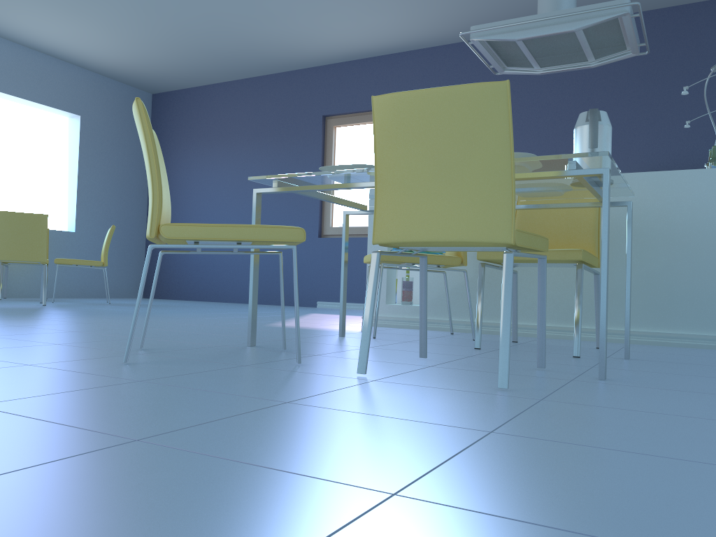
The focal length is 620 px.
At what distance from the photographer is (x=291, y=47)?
595 cm

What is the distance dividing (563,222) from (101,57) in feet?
18.2

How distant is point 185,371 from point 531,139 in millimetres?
4494

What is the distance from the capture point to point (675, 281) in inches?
110

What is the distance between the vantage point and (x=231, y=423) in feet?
3.18

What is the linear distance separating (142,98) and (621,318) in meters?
6.38

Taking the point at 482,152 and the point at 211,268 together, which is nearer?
the point at 482,152

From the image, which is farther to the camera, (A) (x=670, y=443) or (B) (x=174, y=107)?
(B) (x=174, y=107)

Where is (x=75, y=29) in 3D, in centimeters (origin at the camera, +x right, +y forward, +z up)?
(-259, 569, 220)

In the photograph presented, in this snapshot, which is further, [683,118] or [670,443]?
[683,118]

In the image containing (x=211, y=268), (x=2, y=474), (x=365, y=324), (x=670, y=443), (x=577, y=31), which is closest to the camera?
(x=2, y=474)

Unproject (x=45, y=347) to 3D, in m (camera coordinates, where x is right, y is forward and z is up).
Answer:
(-0.96, 1.92, -0.25)

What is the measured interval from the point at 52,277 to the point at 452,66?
4565 mm

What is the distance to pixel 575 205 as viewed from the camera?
7.42 ft

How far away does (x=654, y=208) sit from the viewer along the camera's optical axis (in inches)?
112

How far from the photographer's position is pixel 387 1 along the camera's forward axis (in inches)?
194

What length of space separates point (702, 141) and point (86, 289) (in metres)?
6.11

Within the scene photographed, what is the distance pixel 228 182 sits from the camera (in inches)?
273

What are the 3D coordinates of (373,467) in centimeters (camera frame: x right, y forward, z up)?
(2, 76, -24)

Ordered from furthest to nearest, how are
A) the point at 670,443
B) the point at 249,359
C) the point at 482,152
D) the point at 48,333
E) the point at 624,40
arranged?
the point at 624,40 → the point at 48,333 → the point at 249,359 → the point at 482,152 → the point at 670,443

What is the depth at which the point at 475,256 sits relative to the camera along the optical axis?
128 inches

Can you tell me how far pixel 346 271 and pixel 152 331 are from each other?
34.3 inches

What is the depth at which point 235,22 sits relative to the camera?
17.8ft
